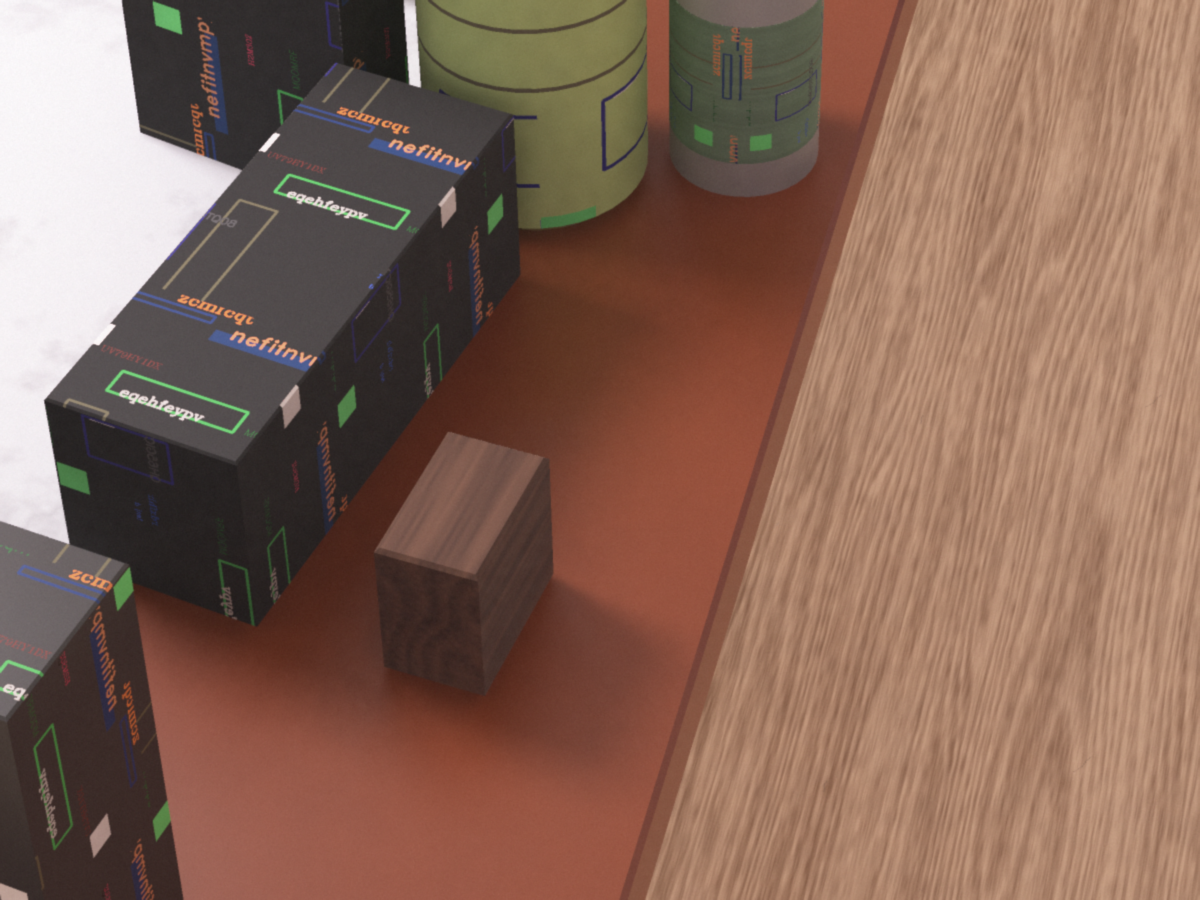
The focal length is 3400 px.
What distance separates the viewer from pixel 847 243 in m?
2.42

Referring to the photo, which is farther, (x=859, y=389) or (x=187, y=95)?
(x=859, y=389)

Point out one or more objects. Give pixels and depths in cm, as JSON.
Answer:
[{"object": "box", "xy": [288, 341], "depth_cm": 104.3}]

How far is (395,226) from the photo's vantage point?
42.58 inches

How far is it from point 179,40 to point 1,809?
0.40 meters

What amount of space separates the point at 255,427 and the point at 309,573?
0.240ft

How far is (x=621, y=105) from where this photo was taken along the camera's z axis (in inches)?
45.74

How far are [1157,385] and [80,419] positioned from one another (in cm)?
138.7

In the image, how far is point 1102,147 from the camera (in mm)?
2488

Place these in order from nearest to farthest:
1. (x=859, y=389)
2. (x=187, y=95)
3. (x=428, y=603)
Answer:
(x=428, y=603)
(x=187, y=95)
(x=859, y=389)

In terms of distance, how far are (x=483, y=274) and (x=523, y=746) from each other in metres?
0.19

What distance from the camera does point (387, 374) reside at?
1.09m

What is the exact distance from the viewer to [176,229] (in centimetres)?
119.3

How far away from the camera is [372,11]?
115.6 centimetres

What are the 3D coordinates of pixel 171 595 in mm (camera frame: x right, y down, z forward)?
(-134, 46, 1064)

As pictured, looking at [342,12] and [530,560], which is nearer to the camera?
[530,560]

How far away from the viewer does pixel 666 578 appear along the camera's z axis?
1068 millimetres

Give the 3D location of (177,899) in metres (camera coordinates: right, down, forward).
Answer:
(-0.120, 0.127, 0.961)
